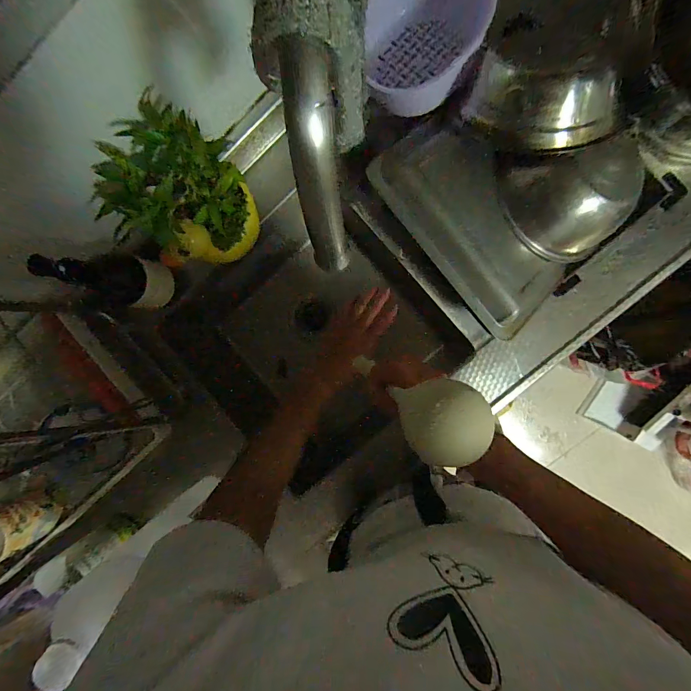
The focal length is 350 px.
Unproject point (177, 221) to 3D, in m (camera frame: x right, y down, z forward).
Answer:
(-0.210, -0.155, 0.435)

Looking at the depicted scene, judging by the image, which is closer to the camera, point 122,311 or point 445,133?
point 445,133

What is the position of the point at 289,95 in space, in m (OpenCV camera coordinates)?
(-0.027, -0.118, 0.165)

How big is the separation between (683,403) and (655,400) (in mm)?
75

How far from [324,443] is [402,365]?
7.60 inches

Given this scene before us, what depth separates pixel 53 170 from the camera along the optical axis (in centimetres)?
40.1

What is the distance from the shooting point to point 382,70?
0.528 metres

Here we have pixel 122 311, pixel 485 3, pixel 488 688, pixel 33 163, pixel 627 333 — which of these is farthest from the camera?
pixel 627 333

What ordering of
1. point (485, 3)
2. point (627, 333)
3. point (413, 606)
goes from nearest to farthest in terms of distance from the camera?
point (413, 606) → point (485, 3) → point (627, 333)

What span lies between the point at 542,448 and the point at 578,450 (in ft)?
0.417

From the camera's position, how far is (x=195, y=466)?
0.641 meters

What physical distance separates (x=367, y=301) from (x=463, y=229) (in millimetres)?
193

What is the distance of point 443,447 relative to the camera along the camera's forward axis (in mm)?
282

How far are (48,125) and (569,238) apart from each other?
63.4 cm

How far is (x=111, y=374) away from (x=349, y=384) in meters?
0.367

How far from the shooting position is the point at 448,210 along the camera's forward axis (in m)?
0.455

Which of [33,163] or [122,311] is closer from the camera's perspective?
[33,163]

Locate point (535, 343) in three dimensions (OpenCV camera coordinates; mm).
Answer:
(290, -2, 532)

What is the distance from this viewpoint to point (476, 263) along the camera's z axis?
1.500 ft

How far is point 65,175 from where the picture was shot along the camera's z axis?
1.366ft

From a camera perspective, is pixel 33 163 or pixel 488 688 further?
pixel 33 163

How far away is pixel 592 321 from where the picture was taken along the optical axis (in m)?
0.523

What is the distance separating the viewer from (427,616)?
208mm
